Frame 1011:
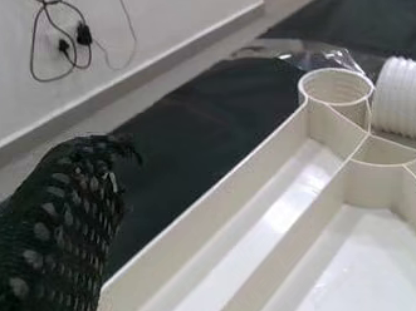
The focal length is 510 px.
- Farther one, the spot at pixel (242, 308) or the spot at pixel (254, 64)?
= spot at pixel (254, 64)
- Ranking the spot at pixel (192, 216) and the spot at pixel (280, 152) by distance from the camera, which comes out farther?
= spot at pixel (280, 152)
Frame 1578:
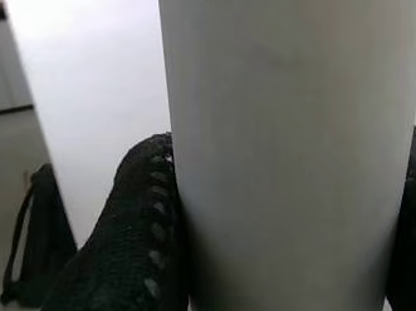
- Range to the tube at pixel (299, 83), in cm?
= 5.6
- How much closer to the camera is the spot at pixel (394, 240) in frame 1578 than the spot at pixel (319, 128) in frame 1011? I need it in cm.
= 28.7
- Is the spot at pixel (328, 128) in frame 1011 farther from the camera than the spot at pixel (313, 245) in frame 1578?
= Yes.
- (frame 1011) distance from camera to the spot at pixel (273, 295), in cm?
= 26.3
